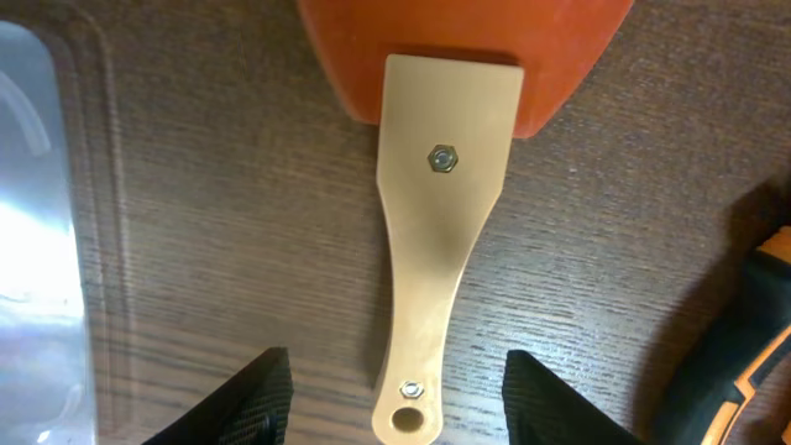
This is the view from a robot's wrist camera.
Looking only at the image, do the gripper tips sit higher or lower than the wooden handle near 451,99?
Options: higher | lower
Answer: lower
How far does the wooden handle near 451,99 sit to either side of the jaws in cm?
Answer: right by 1.5 cm
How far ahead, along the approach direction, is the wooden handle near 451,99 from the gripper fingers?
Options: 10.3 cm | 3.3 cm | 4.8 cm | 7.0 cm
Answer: 3.3 cm
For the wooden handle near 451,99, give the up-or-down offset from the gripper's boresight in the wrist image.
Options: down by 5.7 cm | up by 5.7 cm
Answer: up by 5.7 cm
